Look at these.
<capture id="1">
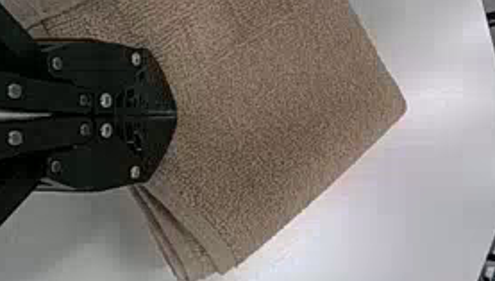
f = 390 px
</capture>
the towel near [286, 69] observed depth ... 22.5 cm
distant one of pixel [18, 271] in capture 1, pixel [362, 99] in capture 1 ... Pixel [362, 99] in capture 1
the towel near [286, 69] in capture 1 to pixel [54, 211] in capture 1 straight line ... 13.6 cm
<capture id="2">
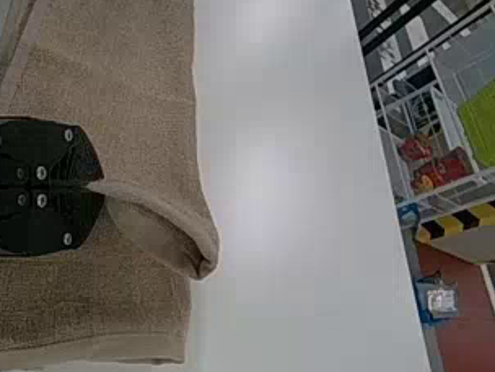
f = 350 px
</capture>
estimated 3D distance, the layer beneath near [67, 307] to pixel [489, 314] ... 307.8 cm
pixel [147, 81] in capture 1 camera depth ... 18.0 cm
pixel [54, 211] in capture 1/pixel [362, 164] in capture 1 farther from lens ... Pixel [362, 164] in capture 1
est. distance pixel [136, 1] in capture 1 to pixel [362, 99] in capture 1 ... 14.6 cm
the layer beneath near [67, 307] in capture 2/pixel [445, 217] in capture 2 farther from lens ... Pixel [445, 217] in capture 2
